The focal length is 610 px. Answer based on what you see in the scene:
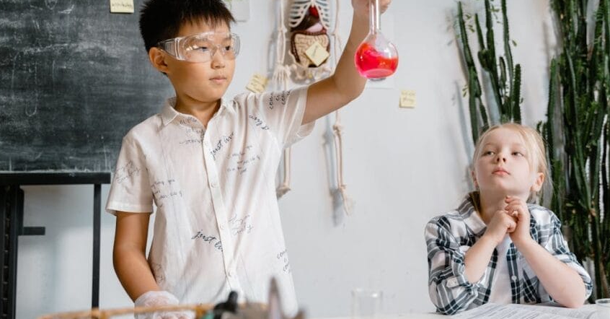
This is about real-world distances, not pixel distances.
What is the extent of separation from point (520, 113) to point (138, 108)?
1.81 m

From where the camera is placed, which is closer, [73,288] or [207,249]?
[207,249]

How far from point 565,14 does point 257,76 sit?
5.11 ft

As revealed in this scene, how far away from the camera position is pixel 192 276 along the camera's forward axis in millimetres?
1419

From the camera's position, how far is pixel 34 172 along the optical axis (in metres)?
2.38

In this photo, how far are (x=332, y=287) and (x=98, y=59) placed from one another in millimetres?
1464

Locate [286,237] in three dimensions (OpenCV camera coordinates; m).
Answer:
(-0.09, 0.37, 2.86)

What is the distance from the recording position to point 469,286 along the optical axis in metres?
1.38

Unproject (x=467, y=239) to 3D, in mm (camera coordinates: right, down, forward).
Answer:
(422, 209, 1577)

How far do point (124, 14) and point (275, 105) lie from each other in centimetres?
127

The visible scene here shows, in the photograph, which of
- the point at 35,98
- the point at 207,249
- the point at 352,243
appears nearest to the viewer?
the point at 207,249

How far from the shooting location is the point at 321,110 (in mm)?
1589

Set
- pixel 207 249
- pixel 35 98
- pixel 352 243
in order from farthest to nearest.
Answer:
pixel 352 243, pixel 35 98, pixel 207 249

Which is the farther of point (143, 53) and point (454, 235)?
point (143, 53)

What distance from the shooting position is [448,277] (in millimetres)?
1413

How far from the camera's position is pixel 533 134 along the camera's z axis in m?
1.80

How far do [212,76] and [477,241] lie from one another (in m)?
0.76

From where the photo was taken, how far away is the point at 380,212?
9.71ft

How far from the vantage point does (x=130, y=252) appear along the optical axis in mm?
1436

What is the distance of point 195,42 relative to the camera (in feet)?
4.88

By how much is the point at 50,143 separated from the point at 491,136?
5.69 ft

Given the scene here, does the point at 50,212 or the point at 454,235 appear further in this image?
the point at 50,212

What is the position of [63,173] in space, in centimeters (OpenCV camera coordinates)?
(-94, 5, 240)
